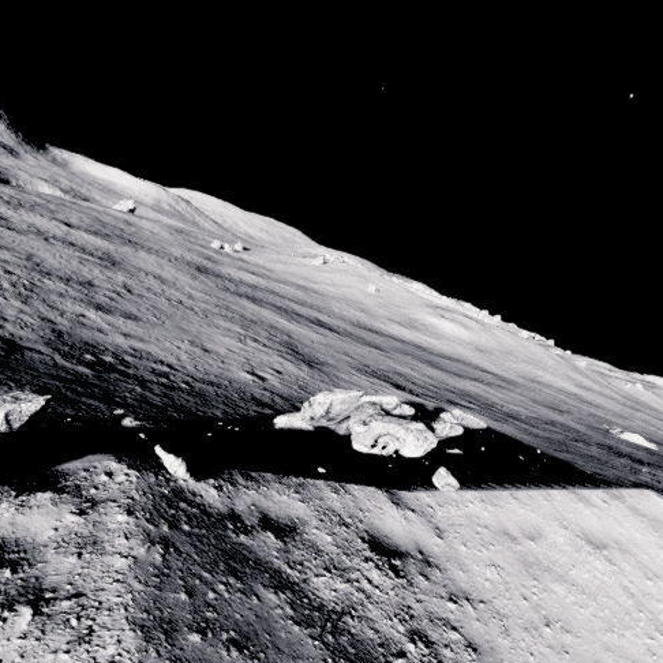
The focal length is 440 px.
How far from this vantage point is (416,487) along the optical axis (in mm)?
6559

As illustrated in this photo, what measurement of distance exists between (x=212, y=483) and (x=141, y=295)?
38.3 m

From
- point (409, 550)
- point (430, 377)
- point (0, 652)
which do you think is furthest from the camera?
point (430, 377)

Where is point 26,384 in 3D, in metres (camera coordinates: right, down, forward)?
(-10.29, 1.87, 15.30)

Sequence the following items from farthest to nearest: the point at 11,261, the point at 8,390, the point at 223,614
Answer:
the point at 11,261, the point at 8,390, the point at 223,614

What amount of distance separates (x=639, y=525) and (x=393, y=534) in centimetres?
547

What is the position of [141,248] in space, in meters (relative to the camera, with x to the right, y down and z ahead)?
(-29.78, -12.57, 72.00)

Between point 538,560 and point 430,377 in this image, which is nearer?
point 538,560

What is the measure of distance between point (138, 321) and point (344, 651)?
31.0 meters

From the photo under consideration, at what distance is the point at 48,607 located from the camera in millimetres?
2833

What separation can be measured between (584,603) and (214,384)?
66.7ft

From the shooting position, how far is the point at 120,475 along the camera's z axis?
13.7ft

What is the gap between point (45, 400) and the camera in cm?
503

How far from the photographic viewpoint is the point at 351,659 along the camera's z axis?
340cm

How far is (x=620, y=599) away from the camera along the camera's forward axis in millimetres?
5680

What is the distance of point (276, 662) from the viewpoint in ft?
9.91

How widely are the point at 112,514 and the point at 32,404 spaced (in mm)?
1999

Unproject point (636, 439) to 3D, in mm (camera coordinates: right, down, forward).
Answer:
(41037, 14724, 55428)

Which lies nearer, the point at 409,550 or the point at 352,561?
the point at 352,561

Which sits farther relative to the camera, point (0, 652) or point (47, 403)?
point (47, 403)

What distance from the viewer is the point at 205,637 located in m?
2.92

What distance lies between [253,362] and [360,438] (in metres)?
24.0

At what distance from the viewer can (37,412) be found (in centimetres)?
502
